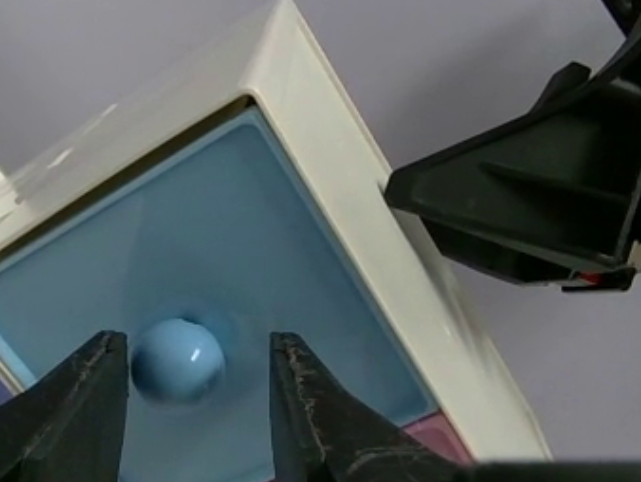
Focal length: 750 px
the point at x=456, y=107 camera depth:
16.1in
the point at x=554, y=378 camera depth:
18.9in
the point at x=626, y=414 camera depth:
19.5in
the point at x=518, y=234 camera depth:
10.7in
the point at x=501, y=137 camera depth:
11.0in
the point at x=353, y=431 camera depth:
3.6in
